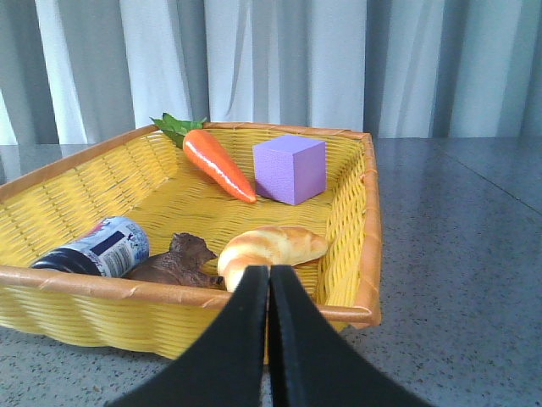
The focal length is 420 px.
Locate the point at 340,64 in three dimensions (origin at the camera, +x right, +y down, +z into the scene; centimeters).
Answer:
(12.4, -21.9, 71.2)

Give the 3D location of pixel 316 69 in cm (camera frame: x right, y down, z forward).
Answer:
(8.2, -21.3, 71.6)

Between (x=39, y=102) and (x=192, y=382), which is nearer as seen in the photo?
(x=192, y=382)

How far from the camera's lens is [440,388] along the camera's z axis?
244 mm

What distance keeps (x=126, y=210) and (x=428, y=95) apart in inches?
22.02

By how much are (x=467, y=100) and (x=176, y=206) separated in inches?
22.99

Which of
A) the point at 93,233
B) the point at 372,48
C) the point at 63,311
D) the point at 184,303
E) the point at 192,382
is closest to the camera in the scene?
the point at 192,382

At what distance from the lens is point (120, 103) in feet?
2.462

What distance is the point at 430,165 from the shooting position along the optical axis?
0.620m

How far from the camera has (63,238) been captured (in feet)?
1.191

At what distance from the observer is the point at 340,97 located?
0.738 metres

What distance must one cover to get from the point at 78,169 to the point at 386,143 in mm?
518

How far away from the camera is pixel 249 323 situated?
8.2cm

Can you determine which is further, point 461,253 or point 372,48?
point 372,48

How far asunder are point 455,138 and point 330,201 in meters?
0.413

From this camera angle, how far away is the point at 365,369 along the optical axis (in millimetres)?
67

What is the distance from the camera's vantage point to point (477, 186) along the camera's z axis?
21.16 inches

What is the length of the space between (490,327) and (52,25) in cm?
72.0

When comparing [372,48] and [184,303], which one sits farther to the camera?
[372,48]

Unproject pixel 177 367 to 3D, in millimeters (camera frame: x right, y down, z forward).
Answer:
(-14, 27, 66)

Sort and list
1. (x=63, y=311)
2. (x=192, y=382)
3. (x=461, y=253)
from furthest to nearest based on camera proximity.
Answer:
(x=461, y=253)
(x=63, y=311)
(x=192, y=382)

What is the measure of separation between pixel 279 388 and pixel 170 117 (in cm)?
50.4

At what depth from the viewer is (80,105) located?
72.5cm
